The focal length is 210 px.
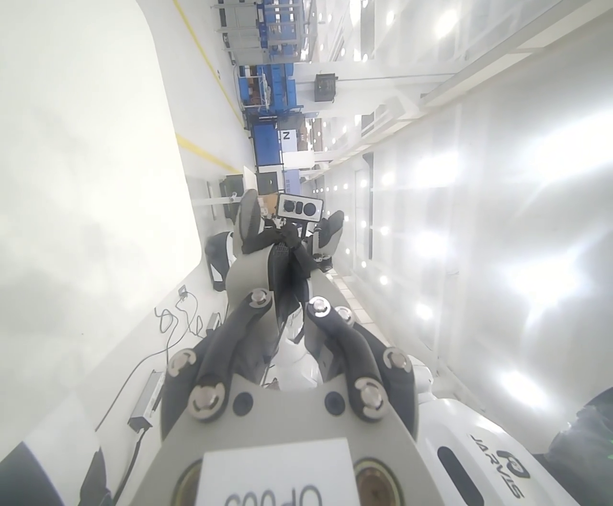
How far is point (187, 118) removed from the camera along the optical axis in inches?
87.53

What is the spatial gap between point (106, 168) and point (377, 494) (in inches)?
18.02

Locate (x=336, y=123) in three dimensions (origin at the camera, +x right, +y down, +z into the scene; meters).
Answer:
(1.286, -3.897, 6.530)

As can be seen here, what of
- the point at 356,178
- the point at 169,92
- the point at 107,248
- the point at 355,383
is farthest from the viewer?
the point at 356,178

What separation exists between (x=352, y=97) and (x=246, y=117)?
267.6cm

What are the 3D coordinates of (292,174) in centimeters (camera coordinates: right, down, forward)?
(-7.5, -231.4, 638.9)

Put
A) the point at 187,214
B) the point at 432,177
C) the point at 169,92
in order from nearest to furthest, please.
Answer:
the point at 187,214
the point at 169,92
the point at 432,177

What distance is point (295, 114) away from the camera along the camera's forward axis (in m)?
5.660

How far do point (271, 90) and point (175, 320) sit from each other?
553.6 centimetres

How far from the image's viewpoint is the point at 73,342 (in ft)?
0.834

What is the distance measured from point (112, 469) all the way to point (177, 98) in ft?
8.981

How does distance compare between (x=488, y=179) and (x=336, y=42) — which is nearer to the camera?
(x=488, y=179)

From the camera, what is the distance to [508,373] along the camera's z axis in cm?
363.9

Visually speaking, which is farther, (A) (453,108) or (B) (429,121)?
(B) (429,121)

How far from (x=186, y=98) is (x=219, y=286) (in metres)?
2.054

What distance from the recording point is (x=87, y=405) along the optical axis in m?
0.945

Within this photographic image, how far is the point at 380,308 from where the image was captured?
640.8 centimetres

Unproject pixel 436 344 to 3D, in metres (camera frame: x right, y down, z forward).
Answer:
(3.217, 2.125, 4.867)

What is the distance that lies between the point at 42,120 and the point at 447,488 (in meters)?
0.707

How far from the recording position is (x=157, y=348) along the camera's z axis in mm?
1436

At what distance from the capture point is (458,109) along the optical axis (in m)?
4.135

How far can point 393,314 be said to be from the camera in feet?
19.832

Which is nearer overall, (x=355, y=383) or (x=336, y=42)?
(x=355, y=383)
